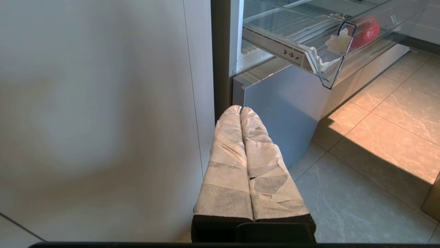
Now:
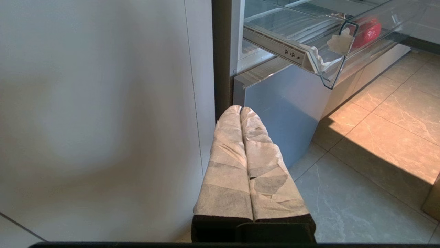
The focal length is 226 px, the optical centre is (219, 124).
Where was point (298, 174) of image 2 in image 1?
[297, 174]
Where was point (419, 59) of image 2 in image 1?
[419, 59]
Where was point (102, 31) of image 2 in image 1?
[101, 32]
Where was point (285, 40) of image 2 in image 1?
[284, 40]
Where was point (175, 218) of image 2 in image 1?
[175, 218]
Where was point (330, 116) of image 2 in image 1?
[329, 116]
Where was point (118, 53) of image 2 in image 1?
[117, 54]
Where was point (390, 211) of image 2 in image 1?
[390, 211]
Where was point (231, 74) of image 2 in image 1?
[230, 74]
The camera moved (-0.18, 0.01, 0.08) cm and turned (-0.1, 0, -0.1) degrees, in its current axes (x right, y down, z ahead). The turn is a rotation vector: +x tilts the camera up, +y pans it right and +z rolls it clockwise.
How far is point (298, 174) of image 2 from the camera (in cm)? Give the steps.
In image 1: (297, 174)
Lens distortion: small
With the camera's turn undone = (297, 174) rotated by (0.1, 0, 0.1) degrees = (297, 174)
Disparity in x = 297 - 298 = -1 px, too small to triangulate
Depth by eye ≈ 131.5 cm
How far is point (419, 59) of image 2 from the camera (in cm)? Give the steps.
In image 1: (419, 59)
Lens distortion: small
With the camera's turn undone = (419, 59) rotated by (0.1, 0, 0.1) degrees = (419, 59)
Disparity in x = 419 - 419 = 0 px, too small to triangulate
Depth by eye ≈ 222.7 cm
